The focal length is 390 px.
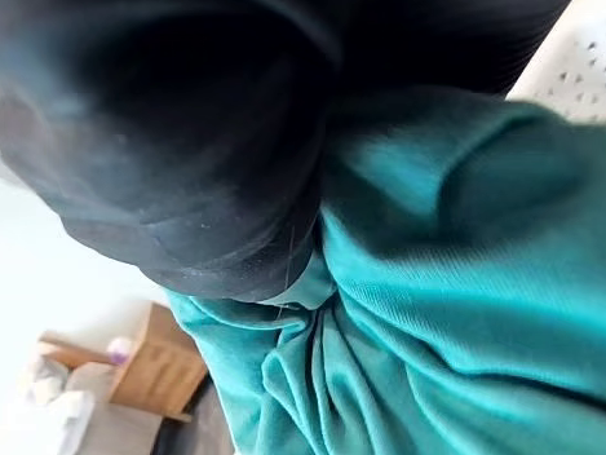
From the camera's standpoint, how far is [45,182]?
0.06m

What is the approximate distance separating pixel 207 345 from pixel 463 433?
2.86 inches

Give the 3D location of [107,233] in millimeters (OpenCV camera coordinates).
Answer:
(-35, 1, 71)

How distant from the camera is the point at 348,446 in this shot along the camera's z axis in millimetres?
93

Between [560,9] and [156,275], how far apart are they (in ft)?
0.28

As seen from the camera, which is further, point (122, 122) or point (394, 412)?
point (394, 412)

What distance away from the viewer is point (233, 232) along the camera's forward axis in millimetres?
69

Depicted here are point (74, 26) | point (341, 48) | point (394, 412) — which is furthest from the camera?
point (394, 412)

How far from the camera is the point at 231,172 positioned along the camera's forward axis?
6.2 cm

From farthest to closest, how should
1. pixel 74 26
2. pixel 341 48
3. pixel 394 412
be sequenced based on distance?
pixel 394 412 → pixel 341 48 → pixel 74 26

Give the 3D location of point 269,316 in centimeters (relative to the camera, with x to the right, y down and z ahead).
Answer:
(-0.9, 2.4, 10.3)

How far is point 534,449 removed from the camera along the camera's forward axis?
7.0 centimetres

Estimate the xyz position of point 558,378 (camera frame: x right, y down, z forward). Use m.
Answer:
(0.047, 0.028, 0.068)

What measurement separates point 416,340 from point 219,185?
50 millimetres

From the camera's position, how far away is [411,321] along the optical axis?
0.07 meters

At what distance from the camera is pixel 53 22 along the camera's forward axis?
0.04 meters

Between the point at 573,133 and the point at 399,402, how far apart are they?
0.212ft

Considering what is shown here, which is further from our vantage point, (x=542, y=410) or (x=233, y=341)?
(x=233, y=341)

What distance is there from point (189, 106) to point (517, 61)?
2.28 inches

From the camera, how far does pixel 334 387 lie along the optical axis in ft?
0.32

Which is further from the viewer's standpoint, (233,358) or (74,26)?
(233,358)

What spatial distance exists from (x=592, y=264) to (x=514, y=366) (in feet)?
0.07

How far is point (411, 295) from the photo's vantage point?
0.240 feet
